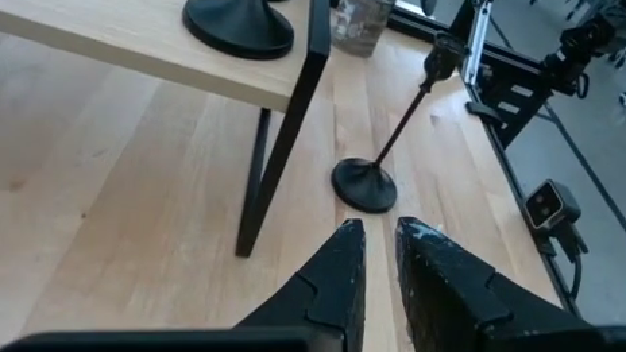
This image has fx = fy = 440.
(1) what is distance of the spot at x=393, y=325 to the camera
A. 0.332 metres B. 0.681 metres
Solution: A
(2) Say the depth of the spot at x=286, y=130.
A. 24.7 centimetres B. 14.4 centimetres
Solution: A
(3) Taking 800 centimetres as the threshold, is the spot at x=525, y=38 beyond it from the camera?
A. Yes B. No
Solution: B
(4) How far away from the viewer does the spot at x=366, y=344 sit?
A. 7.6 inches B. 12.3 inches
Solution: B
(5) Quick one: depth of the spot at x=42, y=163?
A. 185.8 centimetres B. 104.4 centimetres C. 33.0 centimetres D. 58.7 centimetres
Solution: C
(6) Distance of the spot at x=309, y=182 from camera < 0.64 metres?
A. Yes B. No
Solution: A
